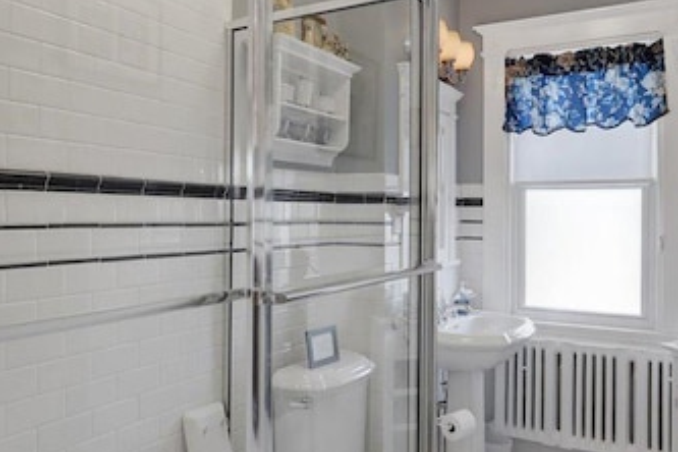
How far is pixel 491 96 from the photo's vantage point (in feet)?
11.7

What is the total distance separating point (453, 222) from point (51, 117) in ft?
7.89

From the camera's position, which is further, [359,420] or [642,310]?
[642,310]

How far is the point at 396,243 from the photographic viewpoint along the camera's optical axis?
184cm

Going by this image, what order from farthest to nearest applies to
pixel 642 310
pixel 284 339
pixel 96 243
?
pixel 642 310 → pixel 96 243 → pixel 284 339

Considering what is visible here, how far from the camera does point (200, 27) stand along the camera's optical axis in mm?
1984

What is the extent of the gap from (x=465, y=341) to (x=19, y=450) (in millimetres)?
1779

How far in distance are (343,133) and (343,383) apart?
2.27ft

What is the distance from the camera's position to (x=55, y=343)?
1640mm

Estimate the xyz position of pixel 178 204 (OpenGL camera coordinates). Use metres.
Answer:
(-0.49, 0.06, -1.97)

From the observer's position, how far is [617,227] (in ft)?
11.0

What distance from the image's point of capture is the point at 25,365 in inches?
61.2

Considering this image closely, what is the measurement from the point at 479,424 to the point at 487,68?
1.90 meters

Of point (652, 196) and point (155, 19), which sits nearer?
point (155, 19)

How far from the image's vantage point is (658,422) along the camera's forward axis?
9.89 feet

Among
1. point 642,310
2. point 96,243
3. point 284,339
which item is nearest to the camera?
point 284,339

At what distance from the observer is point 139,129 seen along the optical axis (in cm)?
186

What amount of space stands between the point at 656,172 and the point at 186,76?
2413 millimetres

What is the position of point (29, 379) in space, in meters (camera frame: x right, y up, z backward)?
(-0.75, -0.37, -1.57)

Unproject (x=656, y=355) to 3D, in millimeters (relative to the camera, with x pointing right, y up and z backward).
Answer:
(1535, -627, -3058)

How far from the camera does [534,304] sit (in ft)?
11.5

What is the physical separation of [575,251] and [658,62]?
1.02 m

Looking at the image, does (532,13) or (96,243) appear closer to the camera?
(96,243)
